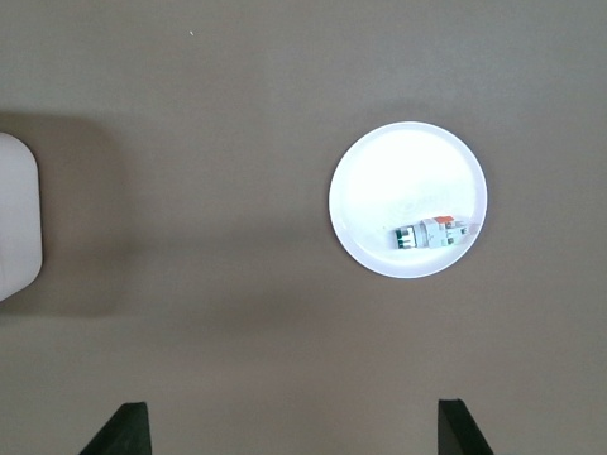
Input: What's the difference between how far the spot at (120, 334) is and how far the spot at (382, 14) is from the camera? I need it in centimetres. Leave out the unit.
Output: 9
Input: Which is the far one, the spot at (435, 17) or the spot at (220, 327)?
Output: spot at (220, 327)
Input: How far back from the lens is the spot at (372, 454)? I need it in centimetres. Leave out the unit.
Output: 65
Input: The spot at (242, 229) — depth? I need it in centimetres. Leave out the unit.
Output: 61
Input: How far from the camera would you say the spot at (84, 192) is? I need it in centimetres. Leave out the unit.
Output: 62
Input: Between the spot at (382, 14) and the spot at (84, 192), how far is it? I need it in centimetres. Leave out the unit.
Output: 42
